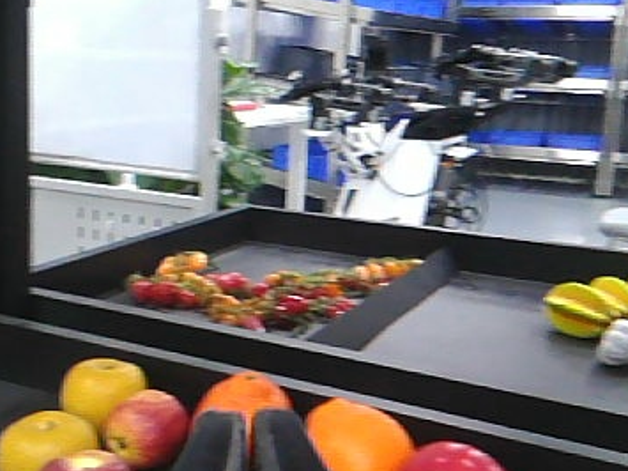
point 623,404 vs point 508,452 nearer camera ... point 508,452
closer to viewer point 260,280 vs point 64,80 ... point 260,280
